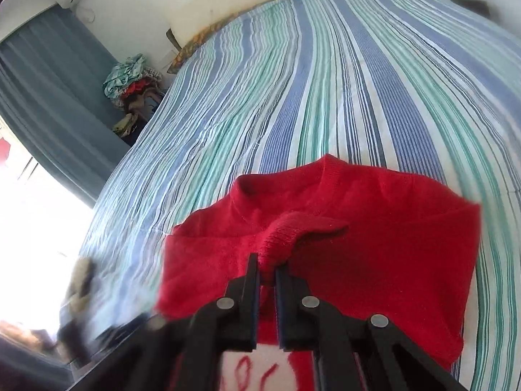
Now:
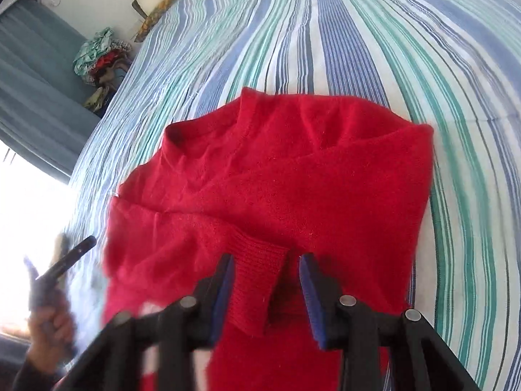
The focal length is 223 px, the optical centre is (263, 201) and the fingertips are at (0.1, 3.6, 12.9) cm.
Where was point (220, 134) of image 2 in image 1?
[297, 193]
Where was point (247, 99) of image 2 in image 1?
[330, 167]
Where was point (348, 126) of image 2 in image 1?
[424, 202]
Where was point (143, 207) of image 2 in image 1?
[208, 252]
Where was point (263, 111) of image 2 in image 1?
[346, 180]
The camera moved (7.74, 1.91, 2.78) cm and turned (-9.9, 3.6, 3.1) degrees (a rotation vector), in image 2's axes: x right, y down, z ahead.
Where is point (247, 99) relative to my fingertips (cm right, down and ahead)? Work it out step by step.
Same point in image 1: (330, 167)
Lens distortion: too large to triangulate
Depth by eye: about 21.6 cm
Right of the camera: about -1.7 cm
Down from the camera: about -10.7 cm
Offset = (right, down, depth) - fingertips = (-1.7, -10.7, 21.6) - (0.1, 3.6, 12.9) = (-1.8, -14.3, 8.7) cm
Is that point where the fingertips would close? no
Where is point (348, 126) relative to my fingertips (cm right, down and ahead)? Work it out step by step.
Same point in image 1: (424, 202)
Lens distortion: too large to triangulate
Depth by eye: about 15.0 cm
Right of the camera: about 6.4 cm
Down from the camera: about -5.6 cm
Offset = (right, down, depth) - fingertips = (6.4, -5.6, 15.0) - (0.1, 3.6, 12.9) = (6.3, -9.2, 2.1) cm
Is that point where the fingertips would close? no
